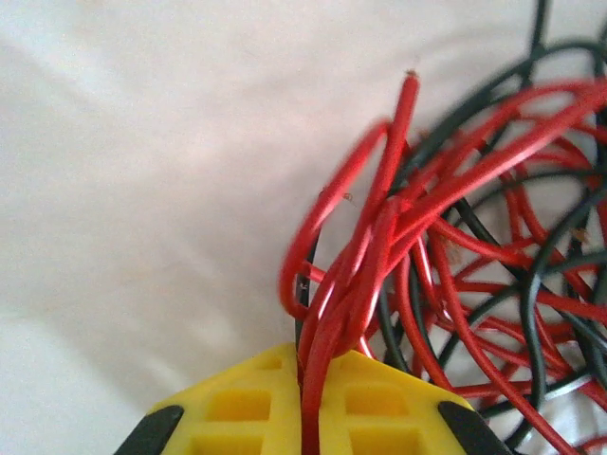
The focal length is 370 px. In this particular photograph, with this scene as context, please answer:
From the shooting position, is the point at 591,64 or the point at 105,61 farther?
the point at 591,64

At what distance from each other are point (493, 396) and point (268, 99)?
0.123 m

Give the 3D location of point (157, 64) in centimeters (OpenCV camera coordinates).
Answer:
(-4.1, -4.6, 10.5)

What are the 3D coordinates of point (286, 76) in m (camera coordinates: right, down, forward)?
(-0.005, -0.046, 0.114)

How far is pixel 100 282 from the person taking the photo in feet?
0.335

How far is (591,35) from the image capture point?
0.448 ft

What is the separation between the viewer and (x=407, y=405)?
0.066 metres

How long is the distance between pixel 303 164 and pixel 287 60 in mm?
32

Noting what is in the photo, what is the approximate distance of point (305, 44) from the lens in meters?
0.115

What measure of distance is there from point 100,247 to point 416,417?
3.51 inches

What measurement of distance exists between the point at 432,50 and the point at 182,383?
0.132 m

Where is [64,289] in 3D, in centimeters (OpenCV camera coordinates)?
(-6.5, 1.7, 10.0)

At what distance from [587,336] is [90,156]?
16.3 centimetres

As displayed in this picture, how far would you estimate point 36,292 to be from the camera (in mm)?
98

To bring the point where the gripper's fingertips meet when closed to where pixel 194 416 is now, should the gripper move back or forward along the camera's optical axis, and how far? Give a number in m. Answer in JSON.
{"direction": "back", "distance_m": 0.032}

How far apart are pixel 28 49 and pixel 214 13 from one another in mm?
50

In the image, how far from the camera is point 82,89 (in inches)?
3.95

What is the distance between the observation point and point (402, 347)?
116 millimetres

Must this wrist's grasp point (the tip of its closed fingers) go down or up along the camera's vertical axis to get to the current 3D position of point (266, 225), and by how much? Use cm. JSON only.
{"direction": "up", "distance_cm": 3.5}

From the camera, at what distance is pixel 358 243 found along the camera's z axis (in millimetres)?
76

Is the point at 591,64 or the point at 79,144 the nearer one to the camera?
the point at 79,144

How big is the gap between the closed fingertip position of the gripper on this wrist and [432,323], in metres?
0.045

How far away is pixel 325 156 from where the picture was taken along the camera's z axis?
11.7 cm

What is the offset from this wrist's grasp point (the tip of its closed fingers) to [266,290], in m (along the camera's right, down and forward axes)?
(-0.013, -0.016, 0.019)
